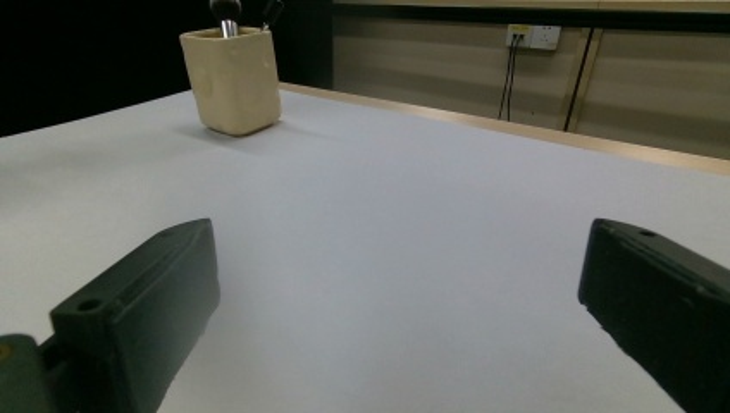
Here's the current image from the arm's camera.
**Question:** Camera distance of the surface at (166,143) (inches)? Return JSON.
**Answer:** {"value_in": 17}

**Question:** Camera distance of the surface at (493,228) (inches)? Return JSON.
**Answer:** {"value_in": 11}

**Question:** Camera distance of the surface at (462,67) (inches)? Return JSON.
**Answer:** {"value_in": 58}

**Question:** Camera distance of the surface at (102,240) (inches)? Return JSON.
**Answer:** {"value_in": 11}

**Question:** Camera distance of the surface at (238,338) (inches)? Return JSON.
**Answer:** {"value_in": 8}

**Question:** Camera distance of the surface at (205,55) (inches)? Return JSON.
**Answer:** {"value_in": 15}

